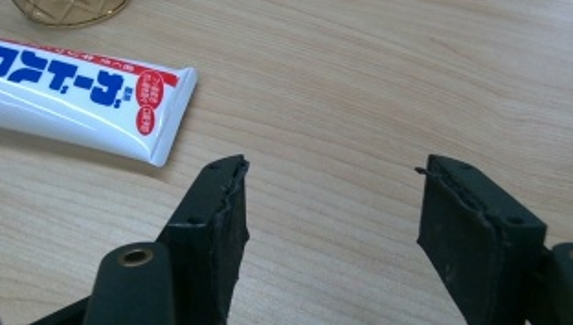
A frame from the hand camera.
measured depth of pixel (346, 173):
182 millimetres
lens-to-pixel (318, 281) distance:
154 millimetres
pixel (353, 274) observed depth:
155 millimetres
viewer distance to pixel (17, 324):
146 millimetres
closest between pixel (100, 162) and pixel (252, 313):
pixel (252, 313)
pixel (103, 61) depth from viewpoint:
193 millimetres
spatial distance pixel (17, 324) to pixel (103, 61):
117 millimetres
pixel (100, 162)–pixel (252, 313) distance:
100 millimetres
